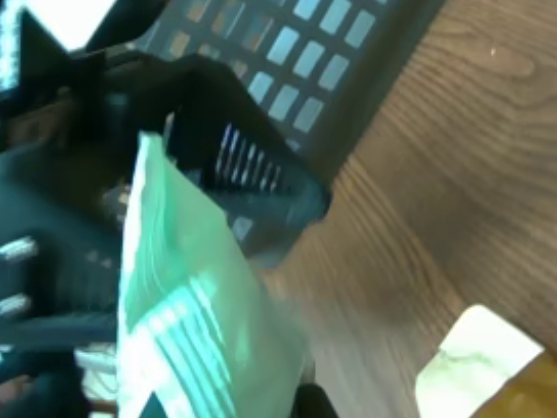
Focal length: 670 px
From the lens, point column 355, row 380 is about 0.414 metres away.
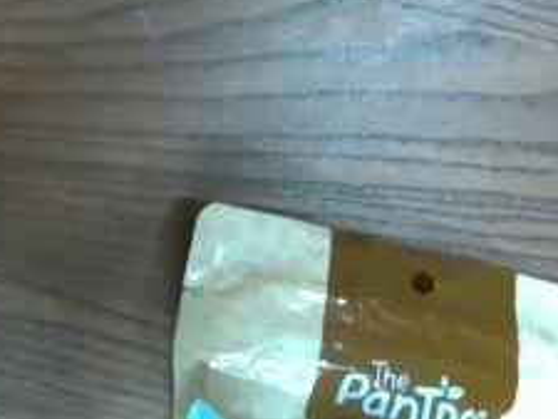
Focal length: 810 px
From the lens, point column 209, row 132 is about 0.270 metres away.
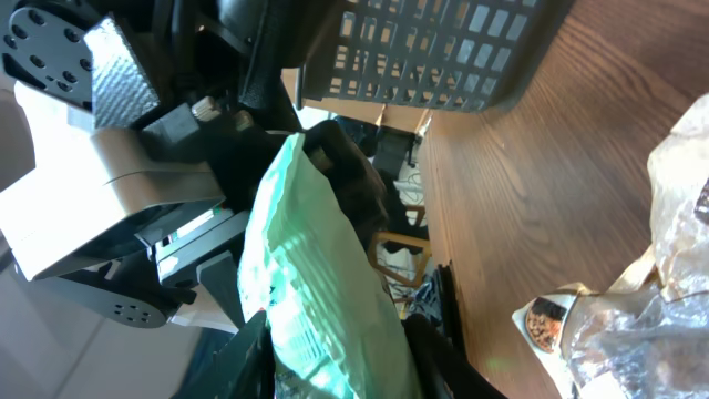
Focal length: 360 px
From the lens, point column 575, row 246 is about 0.316 metres away.
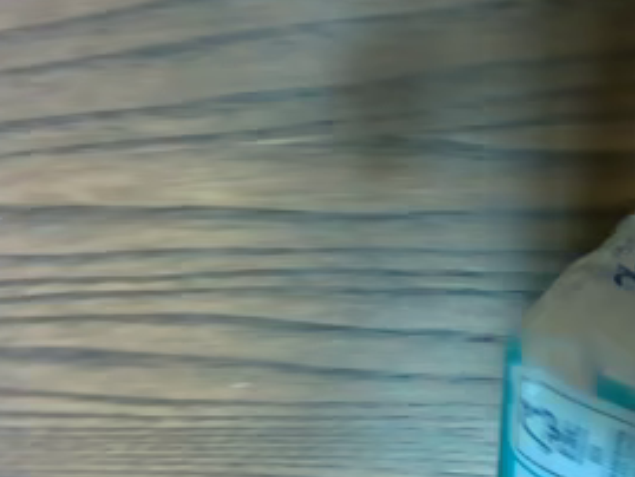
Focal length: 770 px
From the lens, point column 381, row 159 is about 0.123 metres away.
